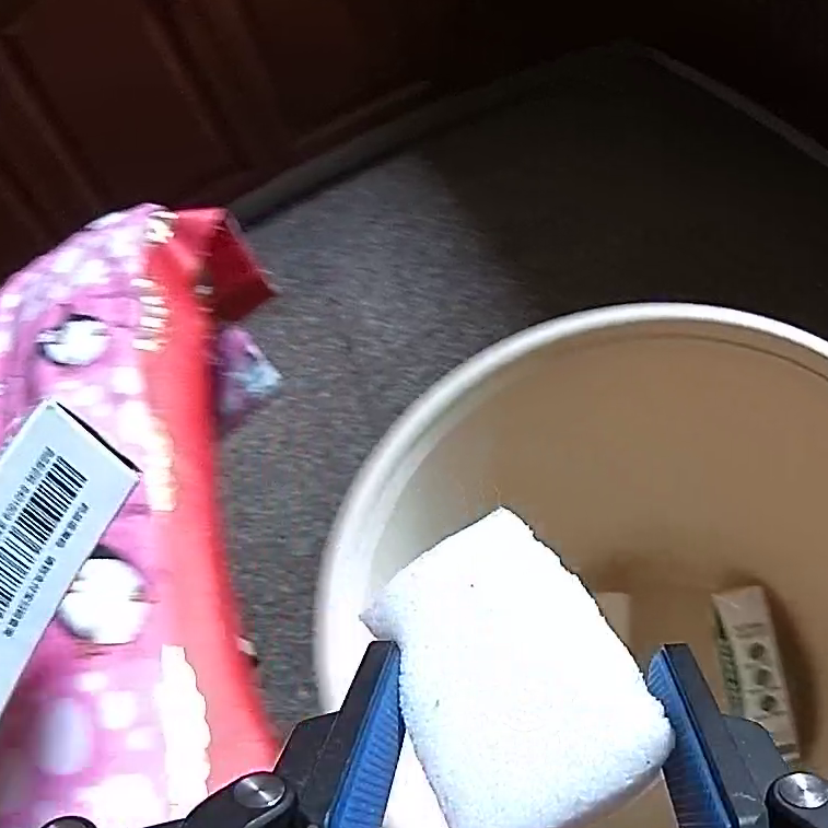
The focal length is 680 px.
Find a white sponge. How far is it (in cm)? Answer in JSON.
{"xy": [532, 715], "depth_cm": 10.4}
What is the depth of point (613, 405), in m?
0.325
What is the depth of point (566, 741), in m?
0.100
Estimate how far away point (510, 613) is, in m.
0.115
